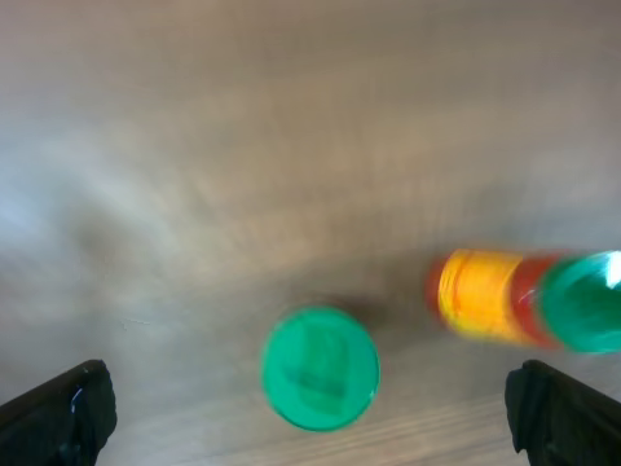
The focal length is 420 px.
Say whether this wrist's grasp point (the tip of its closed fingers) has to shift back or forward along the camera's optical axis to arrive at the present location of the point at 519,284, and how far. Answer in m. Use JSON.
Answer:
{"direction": "forward", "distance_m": 0.097}

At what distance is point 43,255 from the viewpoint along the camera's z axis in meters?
0.31

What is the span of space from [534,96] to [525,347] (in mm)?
196

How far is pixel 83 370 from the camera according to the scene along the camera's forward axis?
8.7 centimetres

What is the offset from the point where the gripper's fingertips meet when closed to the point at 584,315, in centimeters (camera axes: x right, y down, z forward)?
(10.6, -0.2, 6.5)

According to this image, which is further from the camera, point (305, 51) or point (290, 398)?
point (305, 51)

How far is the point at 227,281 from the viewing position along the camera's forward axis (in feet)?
1.02

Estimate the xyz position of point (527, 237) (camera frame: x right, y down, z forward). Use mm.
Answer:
(166, 3, 318)

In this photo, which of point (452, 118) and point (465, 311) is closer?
point (465, 311)

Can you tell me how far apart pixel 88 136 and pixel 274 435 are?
0.857 feet

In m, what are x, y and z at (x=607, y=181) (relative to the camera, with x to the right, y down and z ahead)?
(0.234, -0.040, 0.324)

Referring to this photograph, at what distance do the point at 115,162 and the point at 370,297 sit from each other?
0.708 ft

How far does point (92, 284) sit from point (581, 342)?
0.30m

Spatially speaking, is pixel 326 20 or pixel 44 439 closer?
pixel 44 439

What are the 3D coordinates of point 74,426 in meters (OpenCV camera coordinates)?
(-0.046, 0.038, 0.082)

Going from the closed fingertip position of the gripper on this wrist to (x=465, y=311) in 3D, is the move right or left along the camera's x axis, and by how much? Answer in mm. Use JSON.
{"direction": "right", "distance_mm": 86}

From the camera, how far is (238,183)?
1.040 ft

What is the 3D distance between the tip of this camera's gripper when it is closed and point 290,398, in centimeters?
13.9

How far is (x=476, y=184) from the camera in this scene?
321mm

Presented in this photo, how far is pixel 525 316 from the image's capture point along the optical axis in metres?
0.18

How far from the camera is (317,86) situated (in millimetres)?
325

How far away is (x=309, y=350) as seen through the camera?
0.741 ft

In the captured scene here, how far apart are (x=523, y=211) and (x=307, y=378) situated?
213mm

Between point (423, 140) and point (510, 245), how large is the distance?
10.4 cm

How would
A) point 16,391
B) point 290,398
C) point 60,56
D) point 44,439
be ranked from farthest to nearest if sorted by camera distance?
point 60,56
point 16,391
point 290,398
point 44,439

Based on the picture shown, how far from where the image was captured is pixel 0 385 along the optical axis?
30.0 cm

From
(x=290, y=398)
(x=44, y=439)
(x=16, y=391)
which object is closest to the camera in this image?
(x=44, y=439)
